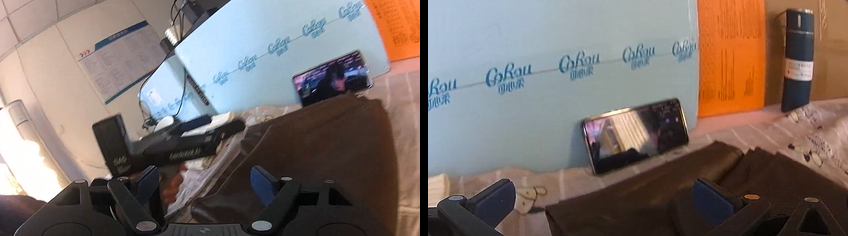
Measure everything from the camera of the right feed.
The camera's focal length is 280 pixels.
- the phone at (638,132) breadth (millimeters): 71
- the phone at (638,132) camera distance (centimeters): 36
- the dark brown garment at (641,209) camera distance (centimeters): 22
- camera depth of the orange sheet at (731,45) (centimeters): 47
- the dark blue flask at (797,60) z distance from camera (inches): 17
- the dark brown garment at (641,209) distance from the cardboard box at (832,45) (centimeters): 67
